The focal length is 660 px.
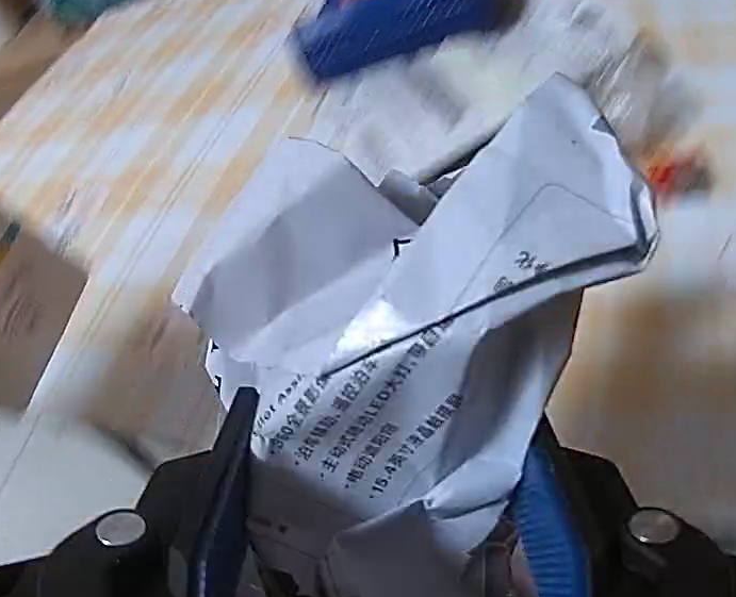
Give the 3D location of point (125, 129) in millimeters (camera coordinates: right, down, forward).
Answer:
(-200, -135, 499)

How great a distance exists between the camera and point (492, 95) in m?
0.31

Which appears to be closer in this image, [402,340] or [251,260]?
[402,340]

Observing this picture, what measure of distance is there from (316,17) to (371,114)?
7.5 centimetres

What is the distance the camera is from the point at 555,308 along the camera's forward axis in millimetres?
97

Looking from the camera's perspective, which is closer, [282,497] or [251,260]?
[282,497]

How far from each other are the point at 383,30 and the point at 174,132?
0.19 metres

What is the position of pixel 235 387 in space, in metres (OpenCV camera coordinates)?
(-0.024, 0.017, 0.120)

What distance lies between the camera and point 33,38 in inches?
42.05

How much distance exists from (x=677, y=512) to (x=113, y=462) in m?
0.93

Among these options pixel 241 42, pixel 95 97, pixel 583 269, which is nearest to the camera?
pixel 583 269

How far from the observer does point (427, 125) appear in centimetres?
31.2

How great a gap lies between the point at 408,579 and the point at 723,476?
5.33 inches

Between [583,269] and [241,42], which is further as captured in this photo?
[241,42]

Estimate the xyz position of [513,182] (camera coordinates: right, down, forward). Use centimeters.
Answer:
(2.2, -1.7, 9.6)

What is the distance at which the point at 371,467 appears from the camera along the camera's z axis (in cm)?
10.1

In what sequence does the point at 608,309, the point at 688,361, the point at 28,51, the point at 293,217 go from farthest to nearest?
1. the point at 28,51
2. the point at 608,309
3. the point at 688,361
4. the point at 293,217

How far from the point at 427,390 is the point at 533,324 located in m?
0.02

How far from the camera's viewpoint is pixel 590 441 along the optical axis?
21.0 cm

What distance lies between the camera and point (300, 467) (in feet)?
0.34

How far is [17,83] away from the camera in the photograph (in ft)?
3.34

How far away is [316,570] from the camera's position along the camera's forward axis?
0.10 m
